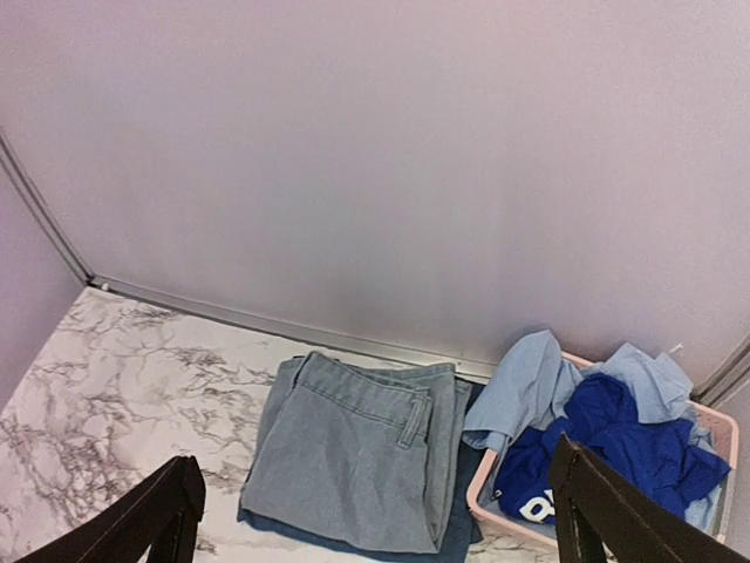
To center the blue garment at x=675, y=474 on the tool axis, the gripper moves 13.6 inches to the right and 9.7 inches down.
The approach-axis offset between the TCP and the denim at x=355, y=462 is 8.3 inches.
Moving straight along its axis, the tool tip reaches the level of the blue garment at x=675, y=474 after 5.1 inches.
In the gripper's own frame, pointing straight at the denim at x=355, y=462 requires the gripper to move down.
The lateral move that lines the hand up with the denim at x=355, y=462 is 0.4 inches to the left.
